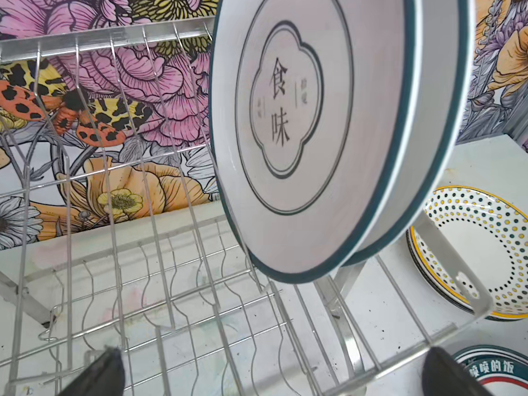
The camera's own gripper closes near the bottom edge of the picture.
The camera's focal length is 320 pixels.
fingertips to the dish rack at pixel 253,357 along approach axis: 21.2cm
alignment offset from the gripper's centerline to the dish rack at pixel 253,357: 2.4cm to the left, 27.6cm down
